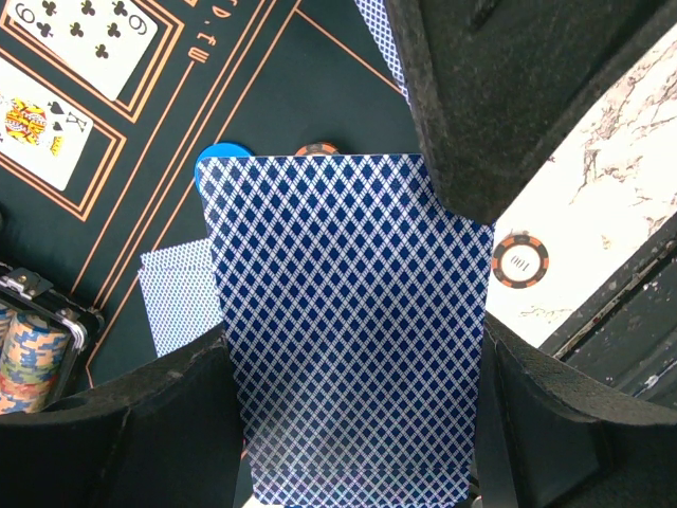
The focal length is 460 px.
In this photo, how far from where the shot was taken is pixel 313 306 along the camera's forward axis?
0.110 meters

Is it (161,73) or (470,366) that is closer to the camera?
(470,366)

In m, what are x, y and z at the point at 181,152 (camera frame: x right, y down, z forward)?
(-0.112, -0.073, 0.344)

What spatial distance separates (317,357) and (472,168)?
61mm

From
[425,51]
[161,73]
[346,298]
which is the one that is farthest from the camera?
[161,73]

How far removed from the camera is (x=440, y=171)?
7.8 centimetres

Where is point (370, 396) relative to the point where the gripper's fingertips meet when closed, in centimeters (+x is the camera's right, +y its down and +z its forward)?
(0.0, 1.6, -3.2)

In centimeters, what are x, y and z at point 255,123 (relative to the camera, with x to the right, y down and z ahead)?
(-5.7, -9.1, 32.6)

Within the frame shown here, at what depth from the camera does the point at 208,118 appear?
332mm

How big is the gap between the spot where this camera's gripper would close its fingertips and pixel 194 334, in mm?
279

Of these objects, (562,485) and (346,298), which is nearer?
(562,485)

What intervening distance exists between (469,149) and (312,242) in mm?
43

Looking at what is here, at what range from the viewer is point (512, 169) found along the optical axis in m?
0.077

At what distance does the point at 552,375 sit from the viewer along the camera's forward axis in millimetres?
85

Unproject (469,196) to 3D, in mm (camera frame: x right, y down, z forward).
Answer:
(24, -10, 81)

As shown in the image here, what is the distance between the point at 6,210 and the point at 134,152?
124mm

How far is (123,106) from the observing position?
34.1 centimetres

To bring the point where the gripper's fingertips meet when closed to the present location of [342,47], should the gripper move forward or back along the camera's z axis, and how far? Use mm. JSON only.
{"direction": "forward", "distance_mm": 151}

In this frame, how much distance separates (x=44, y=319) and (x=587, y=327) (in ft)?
1.360

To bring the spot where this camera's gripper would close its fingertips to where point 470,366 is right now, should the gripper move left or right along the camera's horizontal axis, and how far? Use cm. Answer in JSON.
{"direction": "right", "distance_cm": 2.4}

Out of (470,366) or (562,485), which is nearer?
(562,485)

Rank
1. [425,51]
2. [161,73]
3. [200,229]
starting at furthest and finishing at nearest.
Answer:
[200,229]
[161,73]
[425,51]

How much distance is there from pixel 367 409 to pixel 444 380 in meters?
0.022

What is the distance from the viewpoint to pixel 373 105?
12.08 inches

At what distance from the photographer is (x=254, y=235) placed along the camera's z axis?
0.105 meters

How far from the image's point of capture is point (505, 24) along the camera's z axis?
0.063m

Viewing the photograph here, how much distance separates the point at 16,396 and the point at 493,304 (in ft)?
1.249
